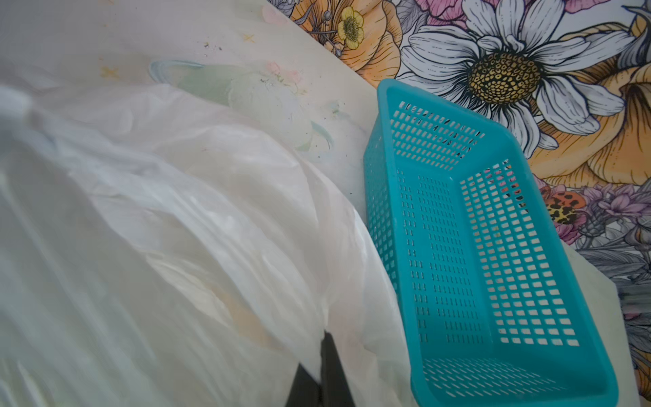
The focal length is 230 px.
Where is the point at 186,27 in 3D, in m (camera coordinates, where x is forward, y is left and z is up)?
(0.363, 0.210, 0.280)

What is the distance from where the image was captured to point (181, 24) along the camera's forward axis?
1.186 ft

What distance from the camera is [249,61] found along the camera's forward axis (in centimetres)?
38.2

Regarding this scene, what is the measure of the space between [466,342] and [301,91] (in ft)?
1.452

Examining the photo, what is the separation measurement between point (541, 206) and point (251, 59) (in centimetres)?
49.1

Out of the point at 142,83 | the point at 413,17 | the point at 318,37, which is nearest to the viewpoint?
the point at 142,83

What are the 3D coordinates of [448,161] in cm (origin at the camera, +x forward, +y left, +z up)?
(41.1, -23.3, 9.2)

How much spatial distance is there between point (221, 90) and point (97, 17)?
180 millimetres

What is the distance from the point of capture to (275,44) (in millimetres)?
421

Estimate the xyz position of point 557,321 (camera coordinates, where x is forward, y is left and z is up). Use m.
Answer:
(0.280, -0.295, -0.120)

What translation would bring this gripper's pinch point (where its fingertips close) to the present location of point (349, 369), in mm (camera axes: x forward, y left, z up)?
(36, -18, -32)

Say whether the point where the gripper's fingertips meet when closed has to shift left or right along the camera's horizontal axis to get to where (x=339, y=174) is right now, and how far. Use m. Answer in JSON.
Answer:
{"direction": "right", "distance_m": 0.032}

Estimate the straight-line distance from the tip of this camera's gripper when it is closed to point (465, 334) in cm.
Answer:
32.4

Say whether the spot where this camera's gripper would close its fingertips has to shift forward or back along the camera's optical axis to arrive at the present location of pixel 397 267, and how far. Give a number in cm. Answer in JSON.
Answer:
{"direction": "forward", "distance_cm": 10.7}

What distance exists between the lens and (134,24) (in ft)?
1.085

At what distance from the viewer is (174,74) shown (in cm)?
32.1

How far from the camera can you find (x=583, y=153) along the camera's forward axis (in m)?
0.408

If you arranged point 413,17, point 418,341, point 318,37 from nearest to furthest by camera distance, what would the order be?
point 418,341
point 413,17
point 318,37

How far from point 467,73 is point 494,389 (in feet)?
1.489

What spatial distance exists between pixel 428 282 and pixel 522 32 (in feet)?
1.257

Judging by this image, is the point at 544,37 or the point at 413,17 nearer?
the point at 544,37

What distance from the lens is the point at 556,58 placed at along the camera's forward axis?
348 millimetres

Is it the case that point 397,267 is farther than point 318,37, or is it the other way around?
point 318,37

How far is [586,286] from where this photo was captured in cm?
46.9

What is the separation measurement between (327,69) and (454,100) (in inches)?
10.15

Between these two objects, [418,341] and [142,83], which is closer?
[418,341]

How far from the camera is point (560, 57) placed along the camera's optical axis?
0.345 m
